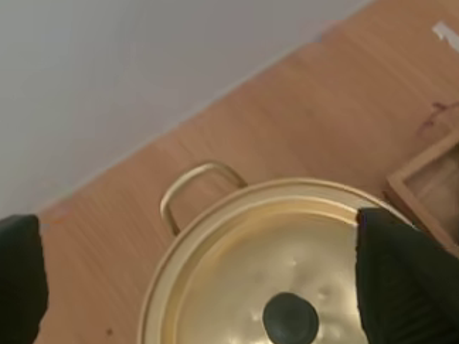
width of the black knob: 1 in
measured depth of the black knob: 11 in
